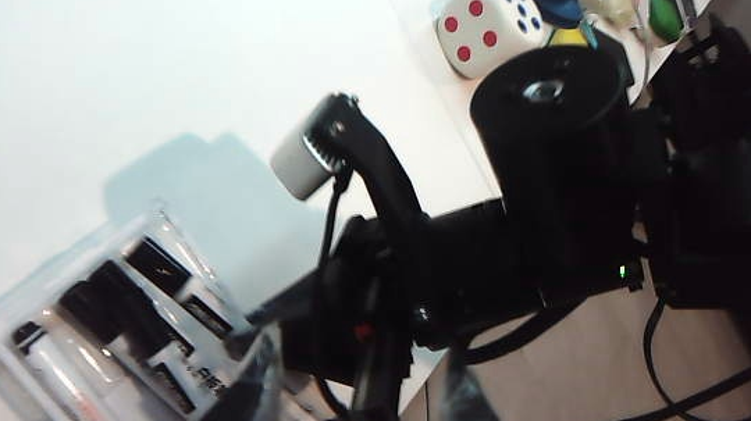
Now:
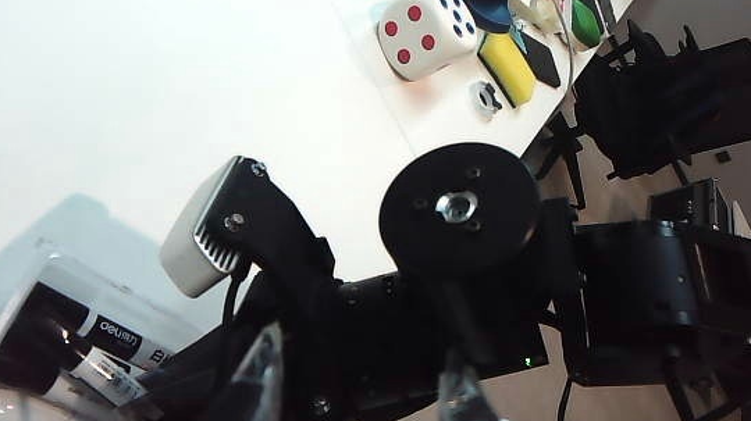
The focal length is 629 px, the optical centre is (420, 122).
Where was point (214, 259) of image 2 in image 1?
moved
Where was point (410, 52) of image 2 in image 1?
[471, 49]
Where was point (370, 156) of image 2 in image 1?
[426, 158]
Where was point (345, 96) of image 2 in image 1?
[401, 95]
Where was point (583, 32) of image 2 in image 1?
[661, 27]
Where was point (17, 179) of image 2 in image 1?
[55, 180]
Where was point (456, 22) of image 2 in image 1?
[521, 17]
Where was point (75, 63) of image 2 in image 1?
[120, 60]
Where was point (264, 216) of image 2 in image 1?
moved
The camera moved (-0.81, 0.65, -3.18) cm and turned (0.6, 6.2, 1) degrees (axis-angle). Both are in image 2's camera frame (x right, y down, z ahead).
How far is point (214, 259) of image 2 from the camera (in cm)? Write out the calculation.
Match in image 1: it moved, so can't triangulate
Estimated depth ≈ 25.0 cm
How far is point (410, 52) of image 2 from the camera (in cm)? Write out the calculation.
Match in image 1: (471, 49)
Lens distortion: small
With the camera's turn undone = (471, 49) rotated by (-0.6, -6.2, -1) degrees = (402, 56)
Parallax in x = 402 - 410 = -8 px, too small to triangulate
Estimated depth ≈ 67.9 cm
